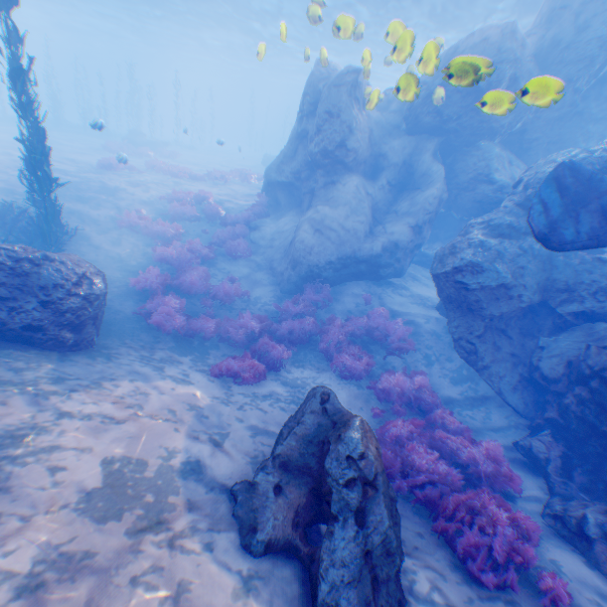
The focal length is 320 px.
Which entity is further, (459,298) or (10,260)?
(459,298)

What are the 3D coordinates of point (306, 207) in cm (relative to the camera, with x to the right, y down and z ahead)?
(12, -423, 1405)

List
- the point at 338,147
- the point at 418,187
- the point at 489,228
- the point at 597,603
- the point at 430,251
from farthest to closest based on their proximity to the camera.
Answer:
the point at 430,251 > the point at 418,187 > the point at 338,147 > the point at 489,228 > the point at 597,603

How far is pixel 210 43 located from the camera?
4325cm

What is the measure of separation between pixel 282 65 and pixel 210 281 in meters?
50.4

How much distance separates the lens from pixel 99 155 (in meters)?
24.9

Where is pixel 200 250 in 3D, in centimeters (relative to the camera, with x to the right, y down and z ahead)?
(-441, -224, 1358)

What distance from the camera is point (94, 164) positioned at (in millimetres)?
21205

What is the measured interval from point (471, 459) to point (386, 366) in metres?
3.90

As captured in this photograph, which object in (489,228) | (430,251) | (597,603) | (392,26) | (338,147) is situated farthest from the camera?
(430,251)

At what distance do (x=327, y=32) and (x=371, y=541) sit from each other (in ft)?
128

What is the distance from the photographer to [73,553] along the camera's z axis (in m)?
3.09

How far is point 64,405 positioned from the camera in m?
5.07

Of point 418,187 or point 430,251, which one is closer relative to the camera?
point 418,187

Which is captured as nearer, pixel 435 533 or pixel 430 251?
pixel 435 533

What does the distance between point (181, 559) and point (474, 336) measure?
330 inches

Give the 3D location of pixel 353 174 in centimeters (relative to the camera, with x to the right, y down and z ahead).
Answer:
(204, -531, 1318)

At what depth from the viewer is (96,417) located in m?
5.05

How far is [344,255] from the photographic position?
12.3 metres

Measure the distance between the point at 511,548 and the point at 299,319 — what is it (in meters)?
7.85

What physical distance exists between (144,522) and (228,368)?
468 cm

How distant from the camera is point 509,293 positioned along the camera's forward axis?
27.6 feet

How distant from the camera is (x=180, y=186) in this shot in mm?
19434
